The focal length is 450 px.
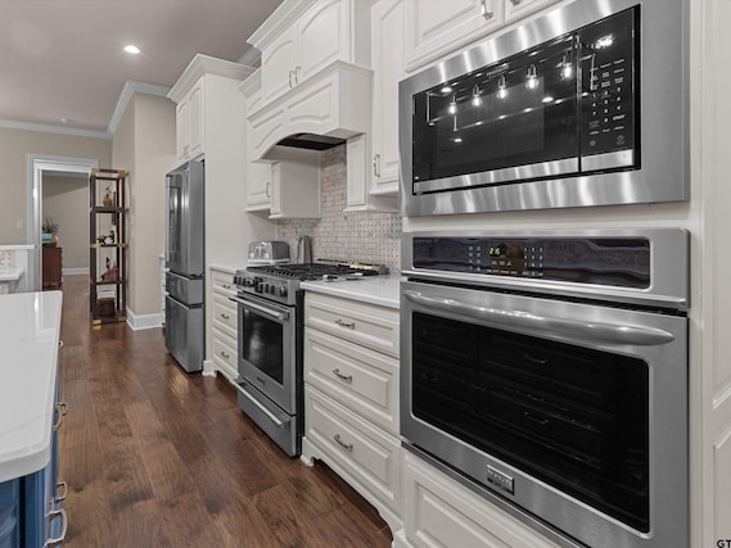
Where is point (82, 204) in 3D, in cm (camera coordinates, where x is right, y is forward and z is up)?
(-733, 1135, 180)

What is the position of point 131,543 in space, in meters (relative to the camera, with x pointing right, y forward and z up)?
(-0.85, 1.60, -0.98)

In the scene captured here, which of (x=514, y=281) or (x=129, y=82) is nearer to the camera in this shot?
(x=514, y=281)

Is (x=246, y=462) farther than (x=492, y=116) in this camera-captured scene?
Yes

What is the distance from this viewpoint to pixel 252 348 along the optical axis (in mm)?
2639

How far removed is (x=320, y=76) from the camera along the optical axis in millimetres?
2257

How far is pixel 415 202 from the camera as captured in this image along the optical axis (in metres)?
1.44

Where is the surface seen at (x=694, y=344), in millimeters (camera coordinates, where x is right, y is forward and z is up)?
(612, 858, -132)

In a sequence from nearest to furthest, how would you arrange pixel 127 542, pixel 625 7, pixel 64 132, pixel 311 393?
1. pixel 625 7
2. pixel 127 542
3. pixel 311 393
4. pixel 64 132

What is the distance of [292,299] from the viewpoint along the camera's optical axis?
86.3 inches

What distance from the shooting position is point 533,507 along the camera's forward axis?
1.11 metres

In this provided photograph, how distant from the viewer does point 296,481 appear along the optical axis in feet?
6.66

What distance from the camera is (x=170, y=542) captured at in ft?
5.30

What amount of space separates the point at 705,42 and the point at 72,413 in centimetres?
339

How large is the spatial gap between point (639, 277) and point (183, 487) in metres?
1.97

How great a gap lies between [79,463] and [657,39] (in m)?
2.72

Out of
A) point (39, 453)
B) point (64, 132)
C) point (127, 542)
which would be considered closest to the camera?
point (39, 453)

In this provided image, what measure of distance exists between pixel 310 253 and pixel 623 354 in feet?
8.59

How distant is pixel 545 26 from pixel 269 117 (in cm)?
209

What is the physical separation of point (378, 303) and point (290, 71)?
1.70 m

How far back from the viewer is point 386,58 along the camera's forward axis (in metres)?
2.08

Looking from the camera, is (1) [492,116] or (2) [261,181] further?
(2) [261,181]

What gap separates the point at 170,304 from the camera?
13.3ft
